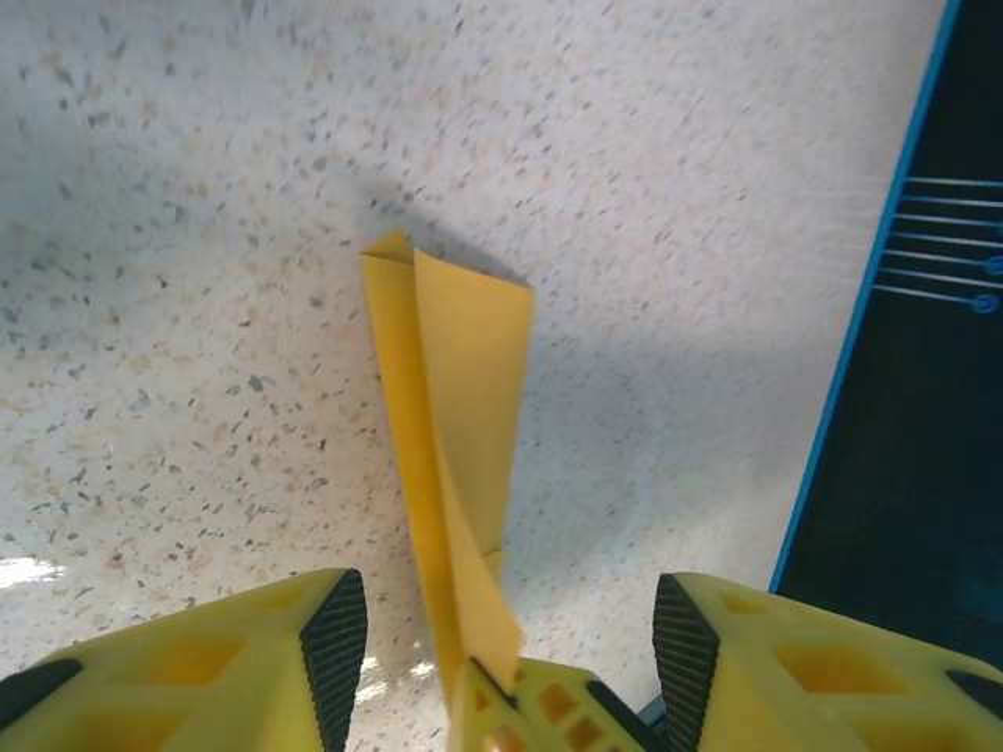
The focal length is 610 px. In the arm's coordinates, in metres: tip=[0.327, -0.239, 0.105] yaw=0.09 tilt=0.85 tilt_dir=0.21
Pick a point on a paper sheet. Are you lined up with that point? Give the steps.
Paper sheet: at (450, 325)
Where the gripper would land, going straight down: (227, 415)
Error right in the picture ≈ 0.073 m
Error up in the picture ≈ 0.007 m
Picture right, in the arm's axes = (cos(yaw), sin(yaw)) = (cos(0.09), sin(0.09)) = (0.996, 0.090)
Picture up, in the arm's axes = (-sin(yaw), cos(yaw)) = (-0.090, 0.996)
Move = error right × picture right + error up × picture up = 0.073 × (0.996, 0.090) + 0.007 × (-0.090, 0.996) = (0.072, 0.014) m
New position = tip + move = (0.327, -0.239) + (0.072, 0.014) = (0.399, -0.225) m
Distance to move = √(0.072² + 0.014²) = 0.073 m
Lined up (within 0.02 m)? 0.073 ≥ 0.02, so no
